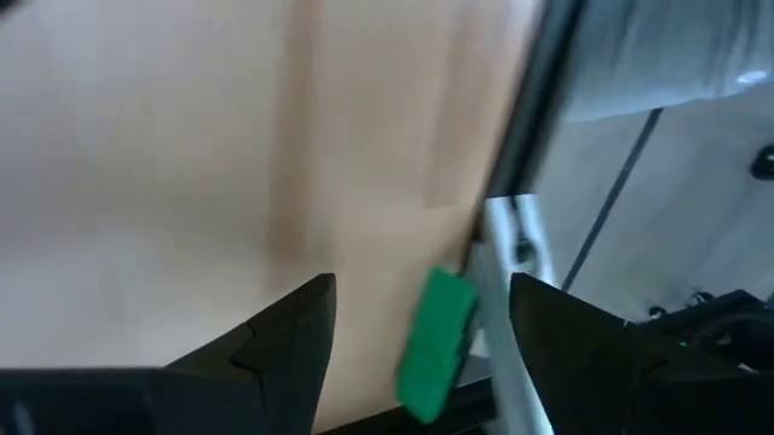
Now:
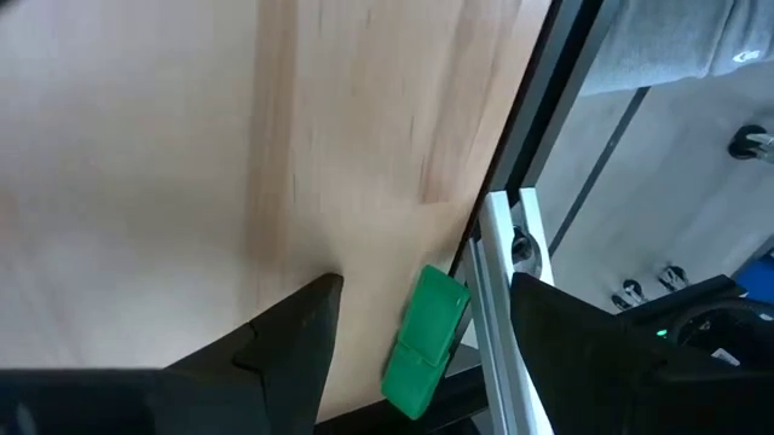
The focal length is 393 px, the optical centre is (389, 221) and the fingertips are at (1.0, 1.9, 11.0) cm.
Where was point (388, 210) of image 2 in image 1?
[397, 214]
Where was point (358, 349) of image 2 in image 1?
[369, 350]
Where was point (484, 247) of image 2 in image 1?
[486, 250]
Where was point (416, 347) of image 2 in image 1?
[426, 347]
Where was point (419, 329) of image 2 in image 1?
[428, 329]
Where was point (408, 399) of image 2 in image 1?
[421, 402]
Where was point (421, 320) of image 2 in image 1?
[430, 321]
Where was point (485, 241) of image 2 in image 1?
[487, 244]
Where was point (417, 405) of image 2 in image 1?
[430, 409]
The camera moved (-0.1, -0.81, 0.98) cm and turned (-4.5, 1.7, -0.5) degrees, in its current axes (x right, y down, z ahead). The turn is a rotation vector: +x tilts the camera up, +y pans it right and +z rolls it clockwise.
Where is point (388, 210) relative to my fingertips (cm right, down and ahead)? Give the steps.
Same point in image 1: (397, 214)
Lens distortion: small
Without the rotation = (397, 214) rotated by (4.5, -1.7, 0.5) degrees = (386, 183)
Shift in y = 183 - 210 = -27 px
Pixels from centre = 183 - 221 = -38 px
Depth = (focal length * move down - pixels from centre * move ahead) / shift = (393 * (-0.81) - (-38) * 0.98) / (-27) = (-318.33 - (-37.24)) / (-27) = -281.09 / (-27) = 10.4 cm
Right of the camera = (x - centre x) * depth / focal length = (388 - 389) * 10.4 / 393 = 0.0 cm
Down from the camera = (y - centre y) * depth / focal length = (210 - 221) * 10.4 / 393 = -0.3 cm
From the fingertips = (right, down, depth) - fingertips = (0.0, -0.3, 10.4) - (1.0, 1.9, 11.0) = (-1.0, -2.2, -0.6) cm
Between the fingers? no
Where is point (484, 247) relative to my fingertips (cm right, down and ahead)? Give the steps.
Same point in image 1: (486, 250)
Lens distortion: small
Without the rotation = (486, 250) rotated by (4.5, -1.7, 0.5) degrees = (473, 220)
Shift in y = 220 - 247 = -27 px
Pixels from centre = 220 - 221 = -1 px
Depth = (focal length * move down - pixels from centre * move ahead) / shift = (393 * (-0.81) - (-1) * 0.98) / (-27) = (-318.33 - (-0.98)) / (-27) = -317.35 / (-27) = 11.8 cm
Right of the camera = (x - centre x) * depth / focal length = (484 - 389) * 11.8 / 393 = 2.9 cm
Down from the camera = (y - centre y) * depth / focal length = (247 - 221) * 11.8 / 393 = 0.8 cm
From the fingertips = (right, down, depth) - fingertips = (2.9, 0.8, 11.8) - (1.0, 1.9, 11.0) = (1.9, -1.1, 0.8) cm
Between the fingers? maybe
